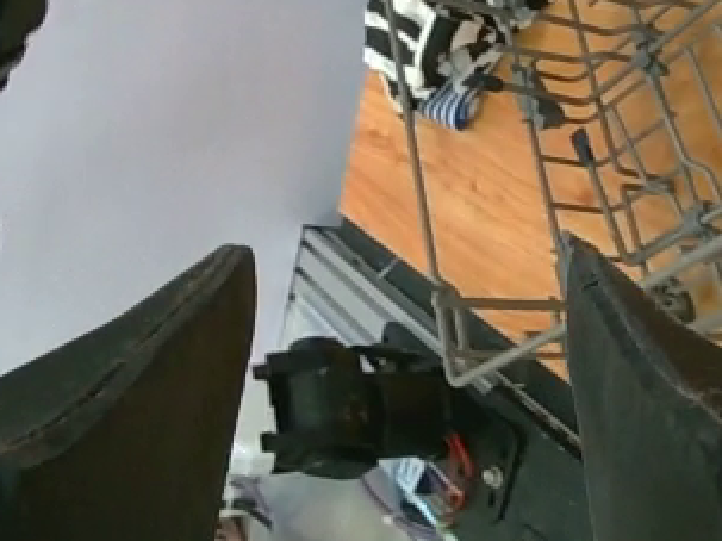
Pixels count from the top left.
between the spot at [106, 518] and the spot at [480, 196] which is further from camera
It's the spot at [480, 196].
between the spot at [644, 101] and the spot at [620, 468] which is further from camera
It's the spot at [644, 101].
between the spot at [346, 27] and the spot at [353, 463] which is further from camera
It's the spot at [346, 27].
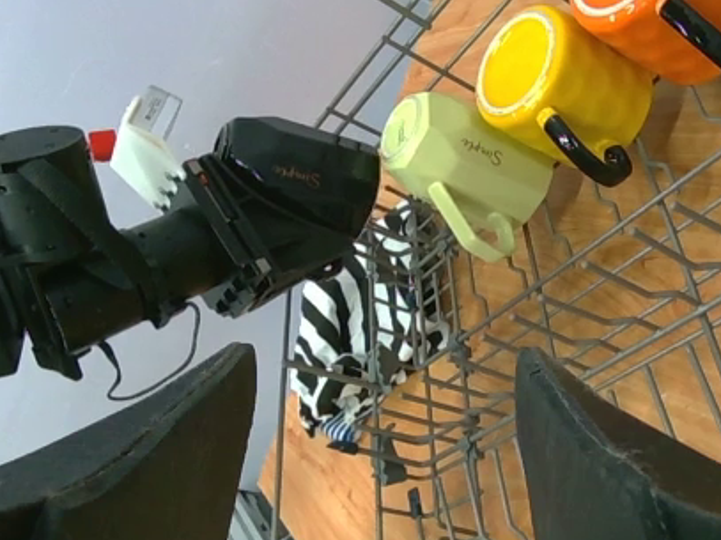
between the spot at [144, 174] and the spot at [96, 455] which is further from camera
It's the spot at [144, 174].
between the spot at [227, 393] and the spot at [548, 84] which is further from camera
It's the spot at [548, 84].
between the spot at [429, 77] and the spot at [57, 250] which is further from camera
It's the spot at [429, 77].
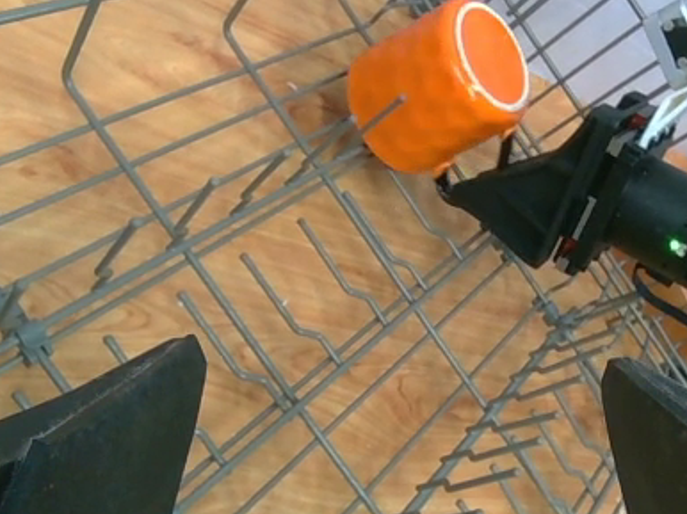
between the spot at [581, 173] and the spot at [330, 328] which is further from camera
It's the spot at [330, 328].
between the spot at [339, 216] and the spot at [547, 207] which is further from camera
It's the spot at [339, 216].
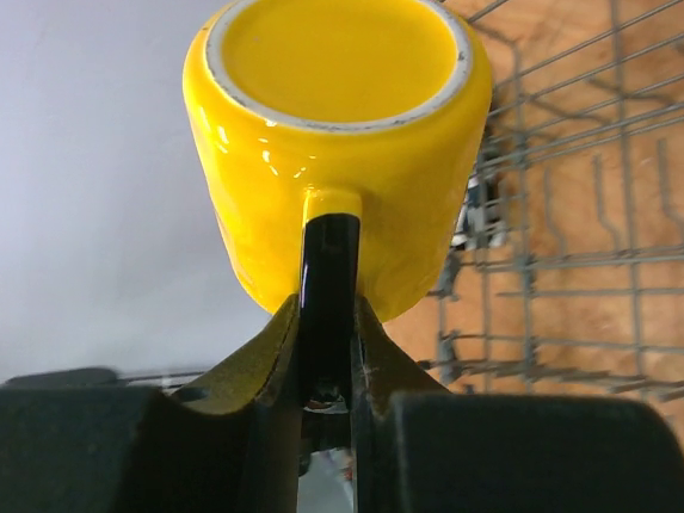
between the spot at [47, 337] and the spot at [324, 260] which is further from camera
It's the spot at [47, 337].
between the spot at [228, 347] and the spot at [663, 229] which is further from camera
It's the spot at [228, 347].
